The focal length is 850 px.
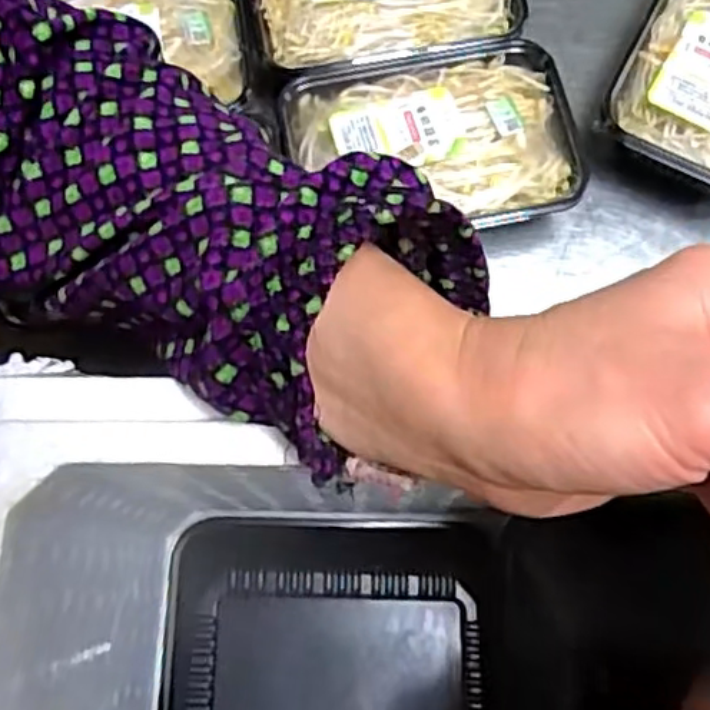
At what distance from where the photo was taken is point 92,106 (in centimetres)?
28.6

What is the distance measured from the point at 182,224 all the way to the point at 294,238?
0.037 m

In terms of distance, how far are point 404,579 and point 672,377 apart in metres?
0.260

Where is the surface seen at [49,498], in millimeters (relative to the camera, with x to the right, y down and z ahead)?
(-103, 47, 294)

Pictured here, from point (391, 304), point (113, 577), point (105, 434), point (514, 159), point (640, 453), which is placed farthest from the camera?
point (514, 159)

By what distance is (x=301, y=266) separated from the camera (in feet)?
0.778

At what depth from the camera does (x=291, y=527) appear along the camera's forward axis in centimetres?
49.6

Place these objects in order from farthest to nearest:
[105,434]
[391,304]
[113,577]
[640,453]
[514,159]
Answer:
1. [514,159]
2. [113,577]
3. [105,434]
4. [391,304]
5. [640,453]

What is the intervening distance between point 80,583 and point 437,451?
0.185 meters

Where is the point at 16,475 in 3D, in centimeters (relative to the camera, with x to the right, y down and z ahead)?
(-10.8, 3.7, 27.6)

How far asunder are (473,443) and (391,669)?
0.240m

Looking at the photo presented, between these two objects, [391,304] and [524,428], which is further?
[391,304]

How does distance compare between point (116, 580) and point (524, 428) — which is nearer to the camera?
point (524, 428)

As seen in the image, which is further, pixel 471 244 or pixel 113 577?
pixel 113 577

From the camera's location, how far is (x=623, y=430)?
0.201 m

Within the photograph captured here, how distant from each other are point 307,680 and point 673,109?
39.1 cm

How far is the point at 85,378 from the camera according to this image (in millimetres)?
291

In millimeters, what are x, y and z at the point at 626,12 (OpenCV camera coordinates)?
(201, -254, 599)

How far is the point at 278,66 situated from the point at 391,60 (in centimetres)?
7.4

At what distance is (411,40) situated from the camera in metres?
0.539

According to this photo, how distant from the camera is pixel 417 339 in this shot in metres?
0.231

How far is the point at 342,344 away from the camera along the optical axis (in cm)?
24.0

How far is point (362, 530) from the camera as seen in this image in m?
0.495
